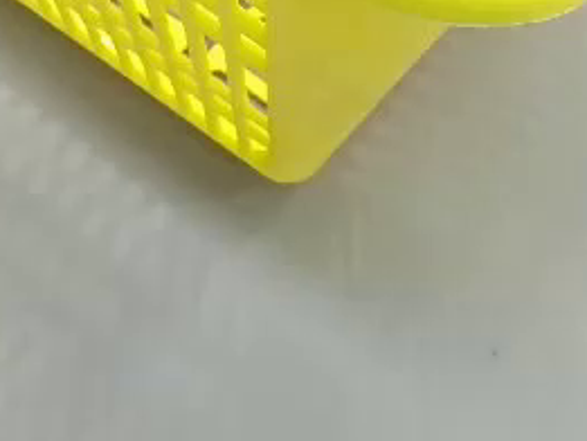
What depth would a depth sensor at the camera report for the surface at column 239, row 237 (cm)? Just the number.
26.5
Estimate depth: the surface at column 210, row 266. Give it in cm. Just the number.
26.1
Judging from the image, how far is the surface at column 239, row 237 from the surface at column 32, row 43 (cm)? Just the number.
10.4
Checking: how far is the surface at column 426, row 280 from my camera right now (cm)? Just the number.
26.6
